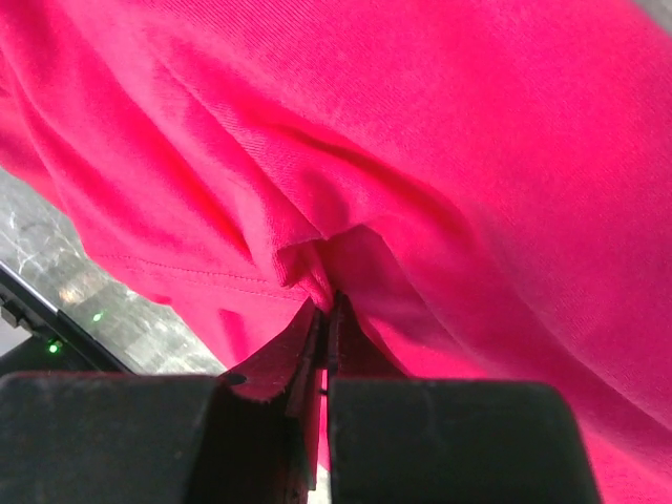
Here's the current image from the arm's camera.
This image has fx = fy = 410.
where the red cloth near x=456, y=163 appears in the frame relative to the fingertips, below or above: Above
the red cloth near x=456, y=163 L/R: Right
